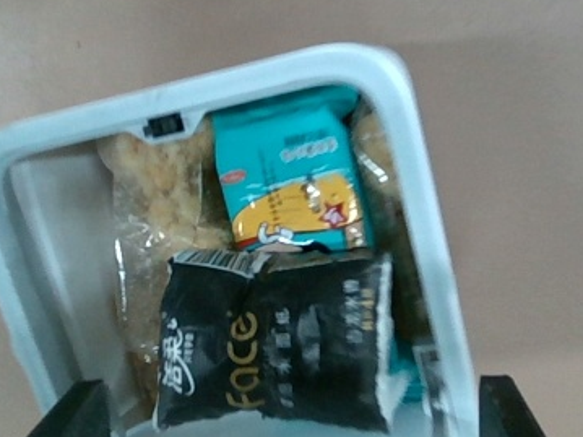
fingertip-to-crumpled black wrapper at (x=276, y=340) distance ... 1.2 inches.
fingertips → the teal packet at (x=291, y=184) ... 2.7 inches.
